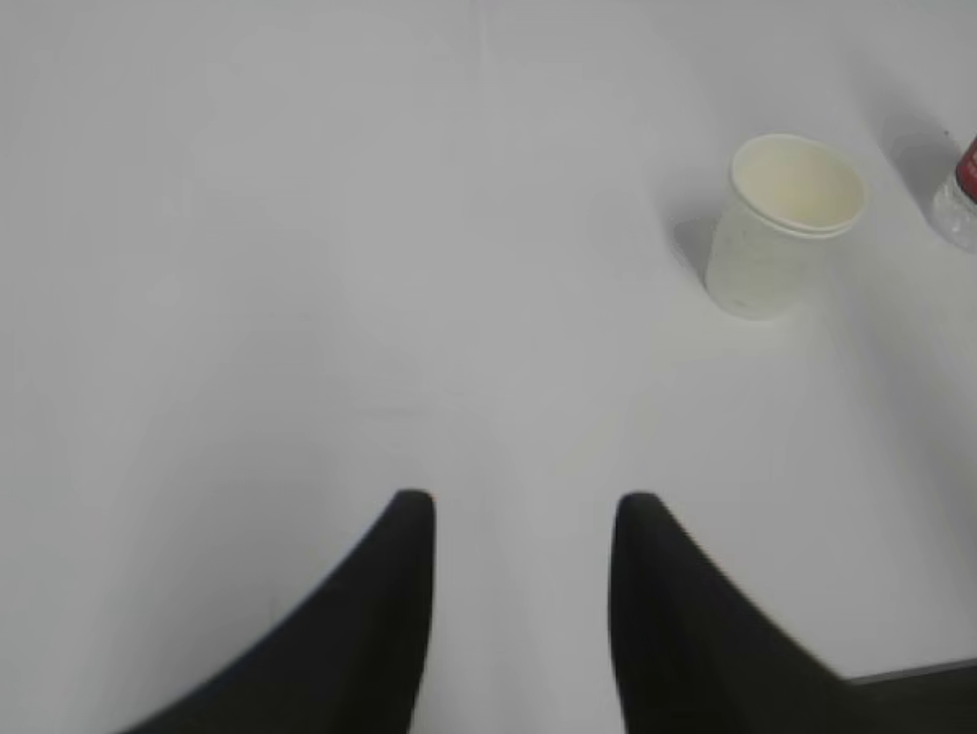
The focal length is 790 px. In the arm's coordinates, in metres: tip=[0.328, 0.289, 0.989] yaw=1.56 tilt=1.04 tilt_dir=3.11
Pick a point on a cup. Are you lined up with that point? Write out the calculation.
Cup: pixel (781, 223)
Where the gripper would land, going straight down: below the picture
Gap right in the picture ≈ 0.130 m
Gap up in the picture ≈ 0.228 m
Picture right, in the arm's axes = (cos(yaw), sin(yaw)) = (cos(1.56), sin(1.56)) = (0.011, 1.000)
Picture up, in the arm's axes = (-sin(yaw), cos(yaw)) = (-1.000, 0.011)
Move = gap right · picture right + gap up · picture up = 0.130 · (0.011, 1.000) + 0.228 · (-1.000, 0.011) = (-0.227, 0.133) m
Target = tip + move = (0.328, 0.289) + (-0.227, 0.133) = (0.101, 0.422) m
Distance to move = √((-0.227)² + 0.133²) = 0.263 m
Lined up (within 0.02 m)? 0.263 ≥ 0.02, so no
